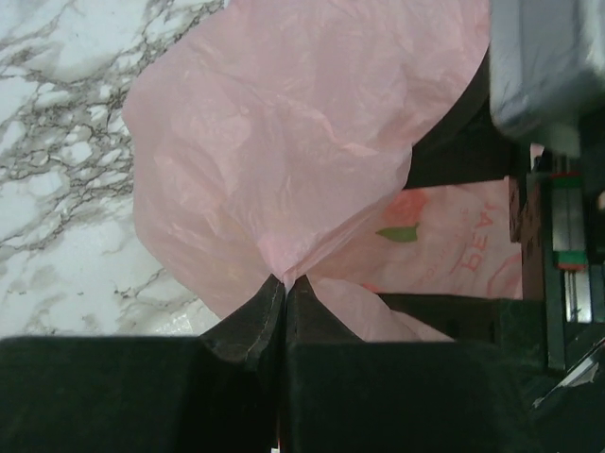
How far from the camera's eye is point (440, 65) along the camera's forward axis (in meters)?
0.199

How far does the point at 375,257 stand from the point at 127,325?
238 mm

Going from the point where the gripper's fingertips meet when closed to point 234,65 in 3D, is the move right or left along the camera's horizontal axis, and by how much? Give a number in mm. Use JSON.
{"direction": "left", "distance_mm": 30}

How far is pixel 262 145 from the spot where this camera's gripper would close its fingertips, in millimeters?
62

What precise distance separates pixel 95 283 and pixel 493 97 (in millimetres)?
362

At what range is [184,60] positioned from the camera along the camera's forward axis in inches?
7.51

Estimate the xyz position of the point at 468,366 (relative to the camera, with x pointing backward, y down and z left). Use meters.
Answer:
(-0.032, 0.012, -0.014)

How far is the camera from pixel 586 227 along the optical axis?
0.105 m

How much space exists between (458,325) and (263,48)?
16.3 cm

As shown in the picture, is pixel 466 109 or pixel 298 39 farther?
pixel 298 39

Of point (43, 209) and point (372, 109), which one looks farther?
point (43, 209)

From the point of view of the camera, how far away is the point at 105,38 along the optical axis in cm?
38.7

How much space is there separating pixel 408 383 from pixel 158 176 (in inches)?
6.88

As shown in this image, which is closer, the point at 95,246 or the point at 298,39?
the point at 298,39

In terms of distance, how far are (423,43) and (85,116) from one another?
335 millimetres

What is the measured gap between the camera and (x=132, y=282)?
34.3cm

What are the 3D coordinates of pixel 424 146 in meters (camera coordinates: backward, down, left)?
(-0.188, -0.043, -0.061)

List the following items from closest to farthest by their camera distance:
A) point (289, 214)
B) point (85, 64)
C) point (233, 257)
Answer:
1. point (289, 214)
2. point (233, 257)
3. point (85, 64)

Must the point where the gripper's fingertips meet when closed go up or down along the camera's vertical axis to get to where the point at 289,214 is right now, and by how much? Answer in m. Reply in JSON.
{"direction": "up", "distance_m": 0.025}

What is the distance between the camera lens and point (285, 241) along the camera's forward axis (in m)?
0.140

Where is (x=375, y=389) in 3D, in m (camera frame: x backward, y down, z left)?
(-0.030, 0.013, -0.006)

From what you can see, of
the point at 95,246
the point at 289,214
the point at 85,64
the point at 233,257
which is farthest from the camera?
the point at 85,64

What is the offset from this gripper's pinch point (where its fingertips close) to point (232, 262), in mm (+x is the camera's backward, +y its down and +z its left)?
(-26, -4, 28)

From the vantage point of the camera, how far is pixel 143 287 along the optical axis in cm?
34.2

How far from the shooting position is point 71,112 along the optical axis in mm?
372

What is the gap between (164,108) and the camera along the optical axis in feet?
0.592

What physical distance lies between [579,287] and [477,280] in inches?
10.17
